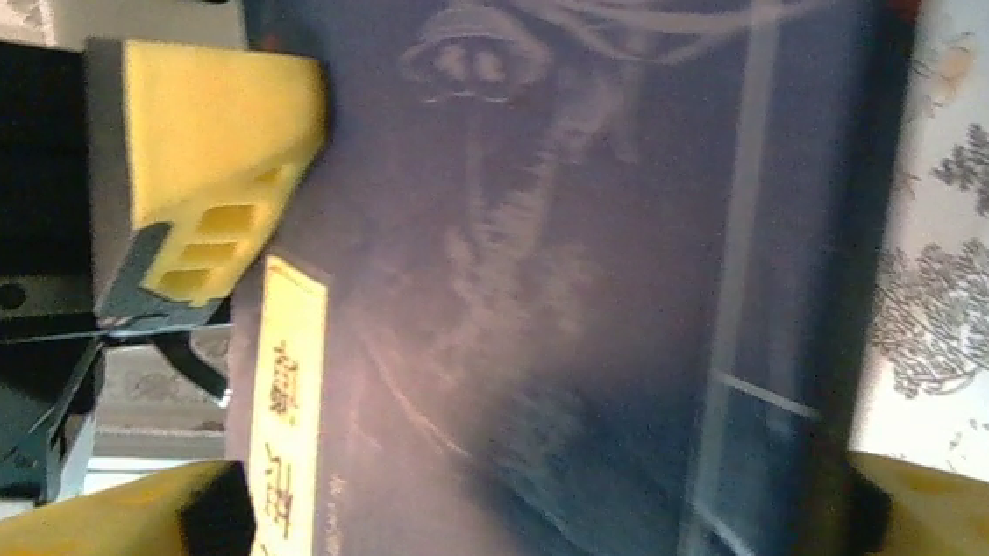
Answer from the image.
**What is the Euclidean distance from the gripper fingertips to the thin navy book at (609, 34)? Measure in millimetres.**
Around 61 millimetres to the thin navy book at (609, 34).

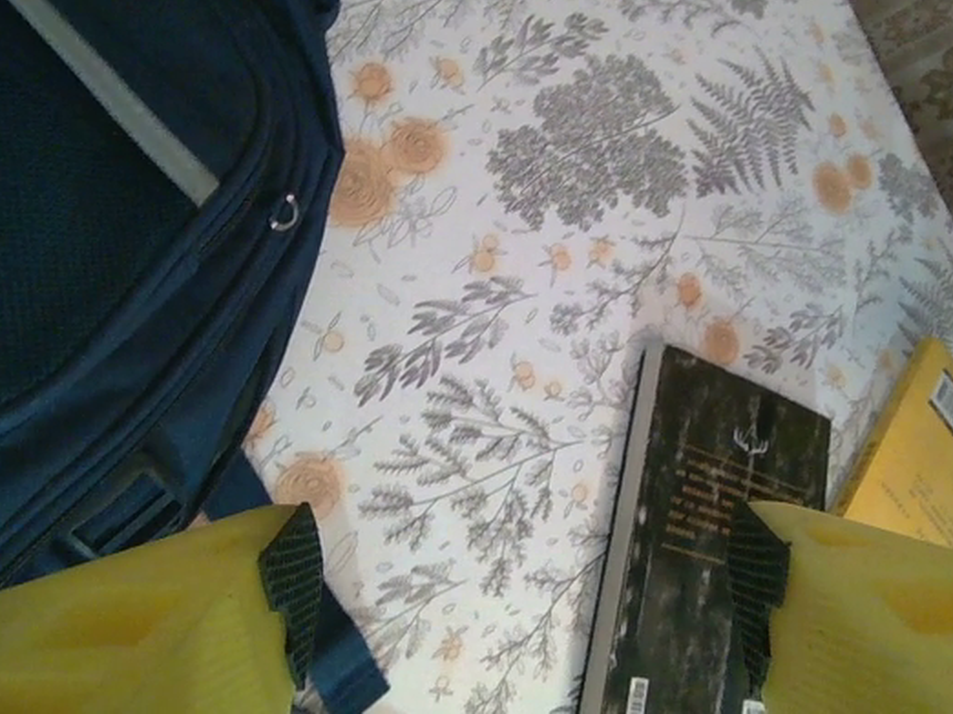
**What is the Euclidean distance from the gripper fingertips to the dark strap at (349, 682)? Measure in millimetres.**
Around 245 millimetres to the dark strap at (349, 682).

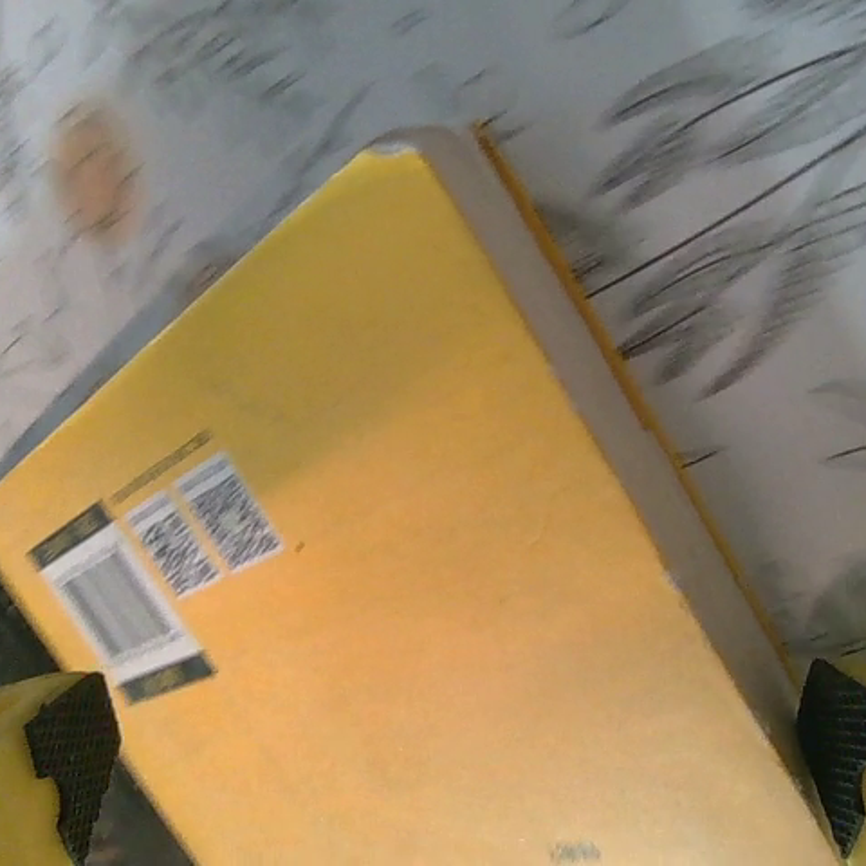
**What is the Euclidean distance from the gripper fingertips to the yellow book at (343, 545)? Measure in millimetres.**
Around 26 millimetres to the yellow book at (343, 545).

